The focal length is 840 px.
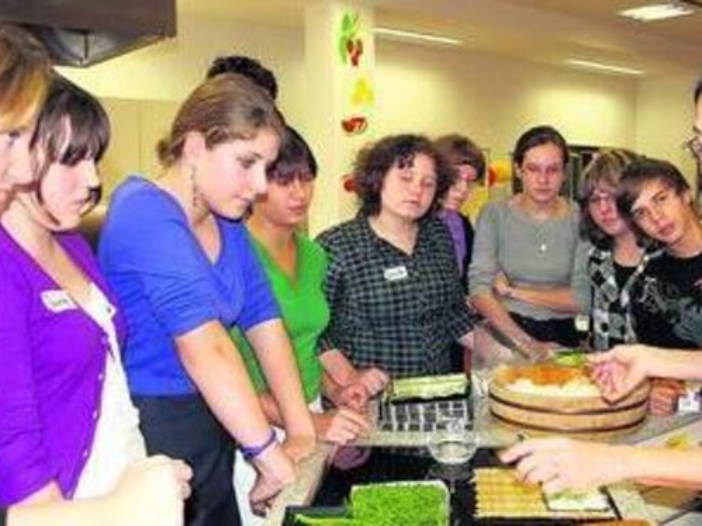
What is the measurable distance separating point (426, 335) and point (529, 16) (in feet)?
14.7

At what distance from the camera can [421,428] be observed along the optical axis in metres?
1.56

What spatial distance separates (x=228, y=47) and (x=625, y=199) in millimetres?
3905

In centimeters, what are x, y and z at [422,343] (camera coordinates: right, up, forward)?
(18, -20, 211)

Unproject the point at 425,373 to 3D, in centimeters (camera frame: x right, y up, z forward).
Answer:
(19, -27, 209)

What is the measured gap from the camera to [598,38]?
21.8 feet

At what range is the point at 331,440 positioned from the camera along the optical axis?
1536 millimetres

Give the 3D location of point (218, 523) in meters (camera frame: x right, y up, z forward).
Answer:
(-0.24, -0.48, 1.54)

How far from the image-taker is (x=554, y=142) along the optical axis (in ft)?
9.68

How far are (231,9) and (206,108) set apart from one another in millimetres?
3964

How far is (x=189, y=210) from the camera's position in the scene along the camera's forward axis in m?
1.49

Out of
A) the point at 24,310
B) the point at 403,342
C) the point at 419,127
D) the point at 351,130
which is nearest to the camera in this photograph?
the point at 24,310

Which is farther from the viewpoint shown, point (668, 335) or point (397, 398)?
point (668, 335)

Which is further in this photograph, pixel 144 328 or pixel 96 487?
pixel 144 328

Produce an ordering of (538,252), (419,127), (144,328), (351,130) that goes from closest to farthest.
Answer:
(144,328)
(538,252)
(351,130)
(419,127)

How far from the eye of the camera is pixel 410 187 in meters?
2.17

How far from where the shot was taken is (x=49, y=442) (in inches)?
44.2

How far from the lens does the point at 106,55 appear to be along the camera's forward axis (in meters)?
2.25

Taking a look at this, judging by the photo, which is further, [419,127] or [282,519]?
[419,127]

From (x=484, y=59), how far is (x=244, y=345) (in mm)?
5919

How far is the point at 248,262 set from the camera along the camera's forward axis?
1.67 meters

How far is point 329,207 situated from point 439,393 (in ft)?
11.0

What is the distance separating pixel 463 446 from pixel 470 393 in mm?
280
